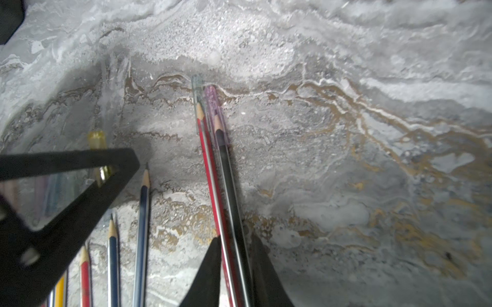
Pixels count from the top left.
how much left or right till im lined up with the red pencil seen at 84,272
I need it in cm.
Maybe 13.8 cm left.
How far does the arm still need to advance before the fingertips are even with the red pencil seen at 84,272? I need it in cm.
Looks like 2.8 cm.
